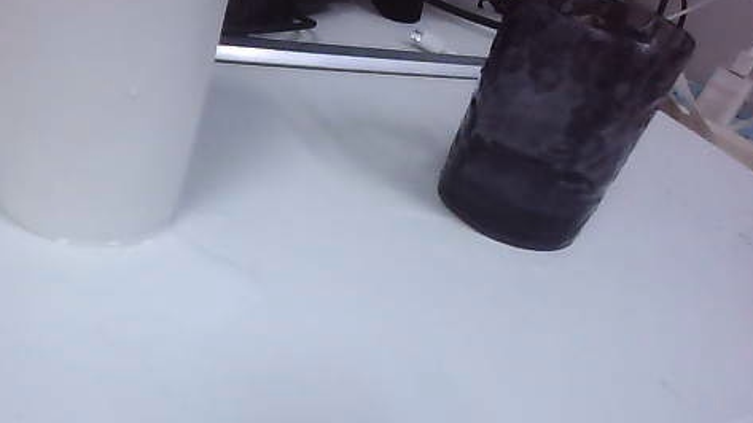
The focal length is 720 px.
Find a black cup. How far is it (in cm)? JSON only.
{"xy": [562, 108], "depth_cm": 28.8}
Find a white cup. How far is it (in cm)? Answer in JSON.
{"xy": [101, 70], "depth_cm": 21.6}
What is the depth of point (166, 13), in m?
0.21
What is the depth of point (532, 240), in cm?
32.7
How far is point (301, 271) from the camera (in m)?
0.28
